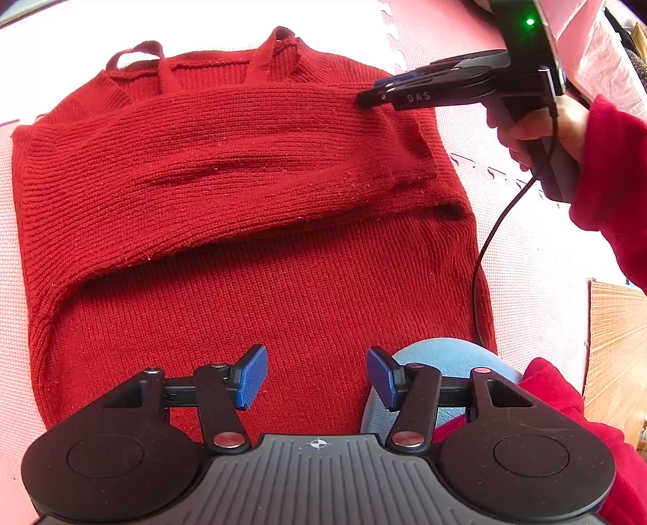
> Would you say the red knit sweater @ 243,283 lies more than 10cm from where the camera is?
Yes
> Could you work out the distance between the sleeve @ 243,170 and the red knit sweater @ 243,283 (centimetres)? Tell me briefly.
Approximately 9.0cm.
> Compute the depth of the sleeve @ 243,170 in camera coordinates. Use centimetres. Tell me briefly.
22.3cm or so.
